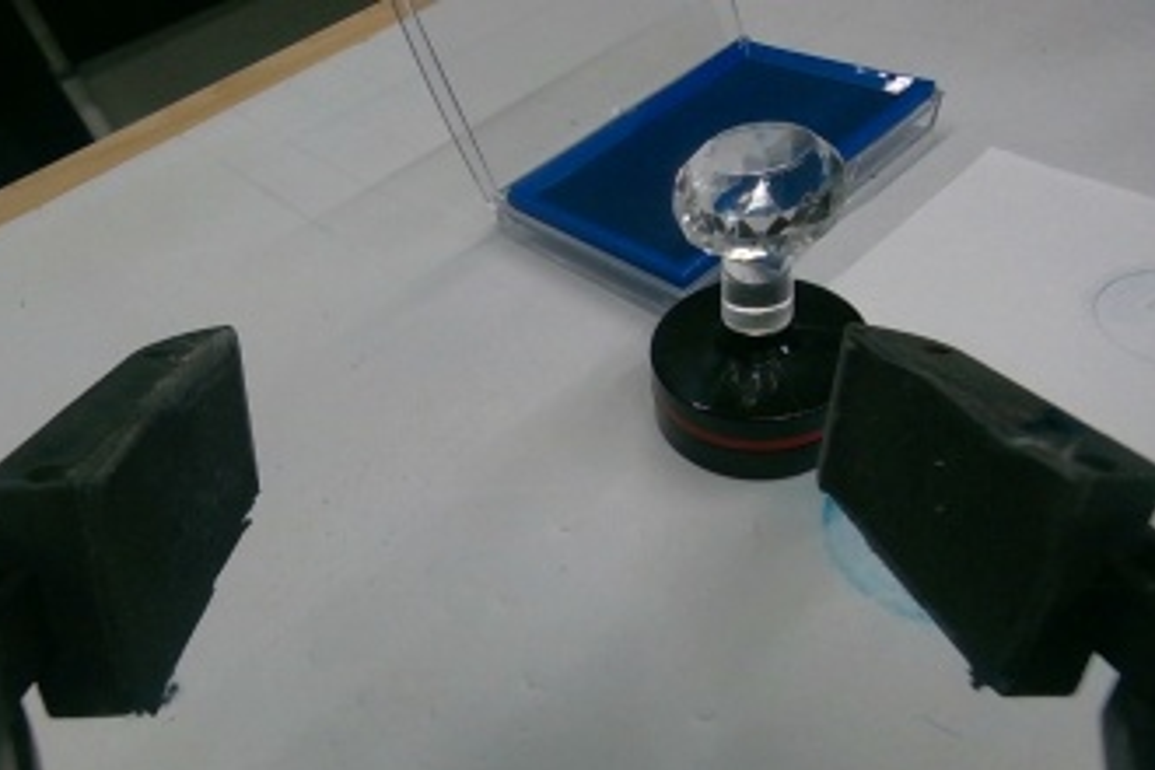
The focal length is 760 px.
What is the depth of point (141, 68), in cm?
154.5
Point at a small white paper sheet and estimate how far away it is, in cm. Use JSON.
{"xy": [1065, 274], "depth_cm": 21.2}
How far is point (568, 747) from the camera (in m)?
0.154
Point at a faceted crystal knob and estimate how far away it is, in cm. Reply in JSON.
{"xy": [761, 183], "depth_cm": 15.2}
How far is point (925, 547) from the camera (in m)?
0.085
